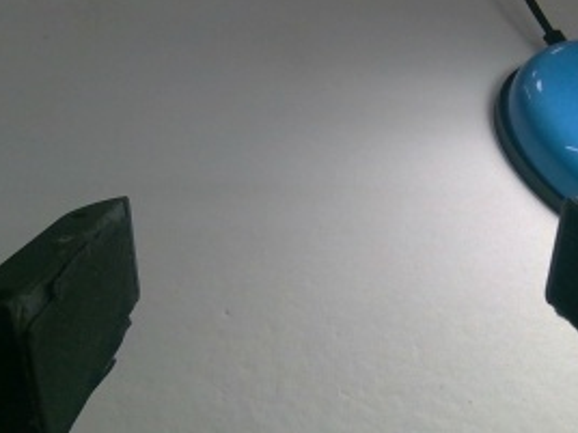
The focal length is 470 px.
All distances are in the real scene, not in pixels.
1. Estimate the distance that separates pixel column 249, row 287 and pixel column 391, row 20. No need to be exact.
~20 cm.
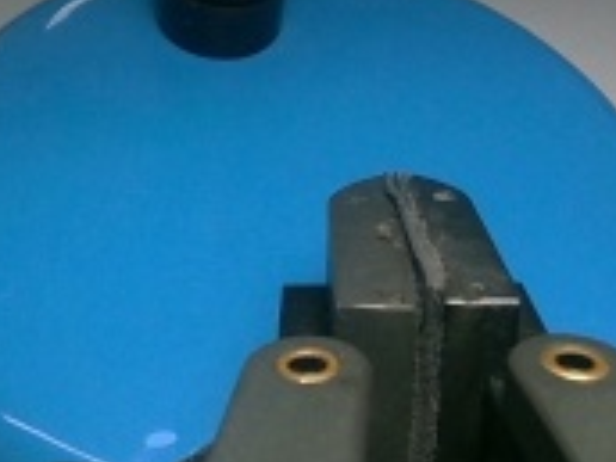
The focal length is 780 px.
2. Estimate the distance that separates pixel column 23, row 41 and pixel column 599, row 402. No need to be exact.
~12 cm.
